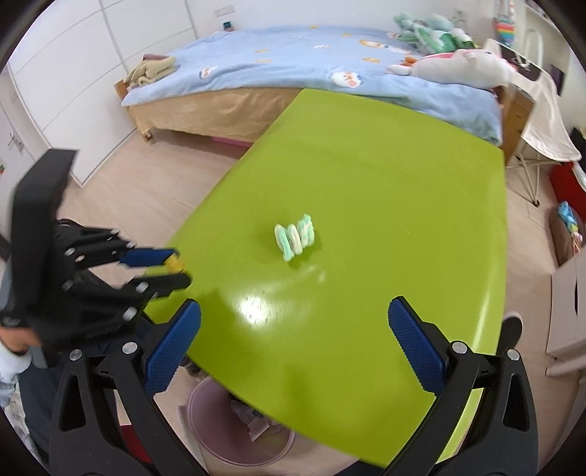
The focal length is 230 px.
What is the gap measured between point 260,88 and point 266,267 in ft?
1.868

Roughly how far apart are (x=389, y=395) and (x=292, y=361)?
10.2 centimetres

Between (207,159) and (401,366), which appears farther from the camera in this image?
(207,159)

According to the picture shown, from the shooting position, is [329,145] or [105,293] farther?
[329,145]

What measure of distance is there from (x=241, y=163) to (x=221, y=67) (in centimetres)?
54.6

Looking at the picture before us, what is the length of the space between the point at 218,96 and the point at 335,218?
0.686 metres

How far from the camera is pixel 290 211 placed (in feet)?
0.933

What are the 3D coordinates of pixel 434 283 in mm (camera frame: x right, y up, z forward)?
(157, -52, 211)

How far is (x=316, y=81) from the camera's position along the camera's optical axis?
0.468 metres

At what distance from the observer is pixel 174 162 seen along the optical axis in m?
1.063

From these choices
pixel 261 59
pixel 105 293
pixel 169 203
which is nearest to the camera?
pixel 105 293

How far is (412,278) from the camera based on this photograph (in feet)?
0.716

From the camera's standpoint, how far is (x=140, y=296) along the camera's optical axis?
129 millimetres

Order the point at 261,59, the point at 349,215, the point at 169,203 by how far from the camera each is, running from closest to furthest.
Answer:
1. the point at 349,215
2. the point at 261,59
3. the point at 169,203

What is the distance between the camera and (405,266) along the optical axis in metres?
0.227

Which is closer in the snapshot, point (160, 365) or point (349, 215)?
point (160, 365)

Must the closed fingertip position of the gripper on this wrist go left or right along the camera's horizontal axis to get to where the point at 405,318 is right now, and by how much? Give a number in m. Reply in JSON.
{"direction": "right", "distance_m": 0.050}

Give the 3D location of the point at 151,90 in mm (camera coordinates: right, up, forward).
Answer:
(-712, 742, 787)

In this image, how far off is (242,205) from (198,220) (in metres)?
0.068

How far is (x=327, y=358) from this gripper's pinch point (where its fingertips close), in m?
0.104

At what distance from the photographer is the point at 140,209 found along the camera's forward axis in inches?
36.27

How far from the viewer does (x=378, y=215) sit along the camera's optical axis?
10.41 inches

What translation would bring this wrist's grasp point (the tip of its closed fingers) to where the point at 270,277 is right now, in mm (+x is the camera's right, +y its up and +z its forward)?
(-26, -7, 112)

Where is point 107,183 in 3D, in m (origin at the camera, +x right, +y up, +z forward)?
(-1.292, 0.373, 1.137)

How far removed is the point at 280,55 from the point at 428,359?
99.1cm

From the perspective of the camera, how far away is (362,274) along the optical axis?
0.229m

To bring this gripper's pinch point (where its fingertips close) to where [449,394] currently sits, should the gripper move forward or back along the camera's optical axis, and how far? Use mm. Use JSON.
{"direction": "back", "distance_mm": 88}
